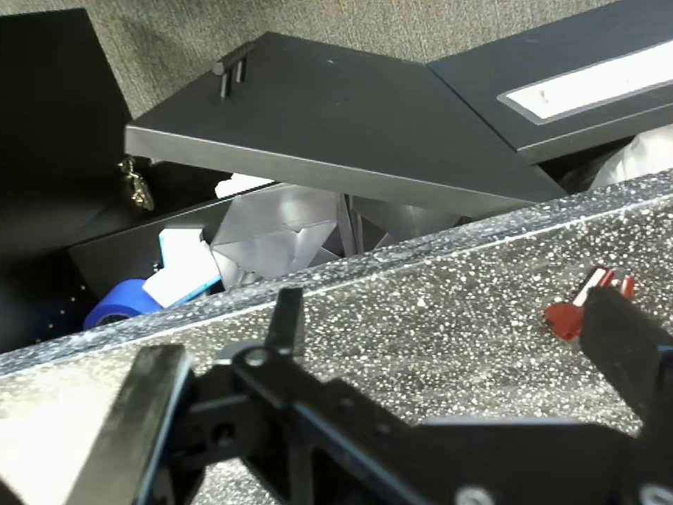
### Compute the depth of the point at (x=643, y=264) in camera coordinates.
Roughly 0.331 metres.

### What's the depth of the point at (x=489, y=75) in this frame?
It's roughly 0.751 metres from the lens.

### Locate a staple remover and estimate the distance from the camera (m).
(x=565, y=320), 0.347 metres

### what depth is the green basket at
No green basket in view, so I can't say.

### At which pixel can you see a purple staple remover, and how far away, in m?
There isn't a purple staple remover in this view.

